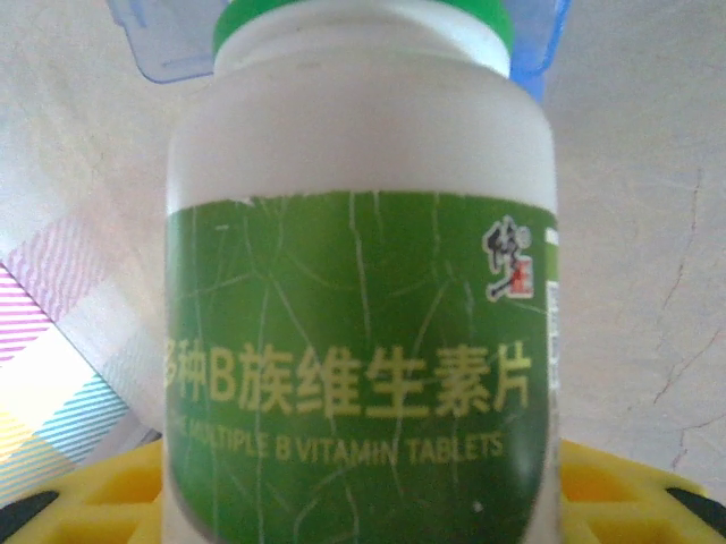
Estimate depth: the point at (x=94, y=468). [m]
0.070 m
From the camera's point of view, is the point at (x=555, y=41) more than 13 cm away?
No
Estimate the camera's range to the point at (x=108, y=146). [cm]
19.0 cm
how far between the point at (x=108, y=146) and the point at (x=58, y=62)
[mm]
35 mm
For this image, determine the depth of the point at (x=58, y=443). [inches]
19.1 in
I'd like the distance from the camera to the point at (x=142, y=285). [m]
0.275 m
